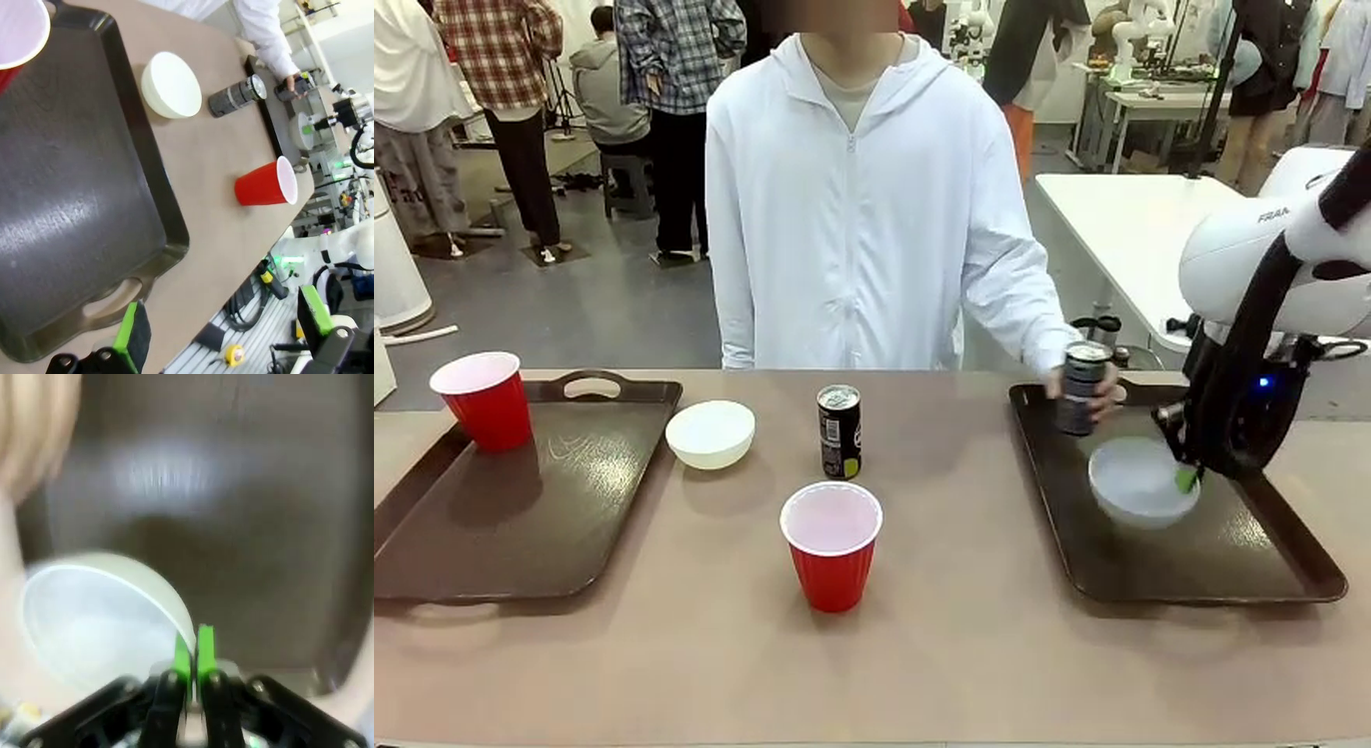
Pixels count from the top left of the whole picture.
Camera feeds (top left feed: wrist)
For this image, determine the depth of the can near 234,95. (Unit: centimetres) Leave out the unit.
Answer: 52.7
What does the red cup near 266,183 measure across? (Unit: centimetres) Leave out the unit.
Answer: 7.9
how far the red cup near 266,183 from the can near 234,95
(Unit: centimetres) Leave out the unit.
Answer: 18.2
Give me the longest visible dimension of the red cup near 266,183. (Unit: centimetres) Leave out the unit.
Answer: 13.0
How long is the can near 234,95? (Unit: centimetres) Leave out the unit.
Answer: 12.2
Please tell me the depth of the red cup near 266,183 as seen from the camera. (Unit: centimetres) Leave out the unit.
Answer: 52.6
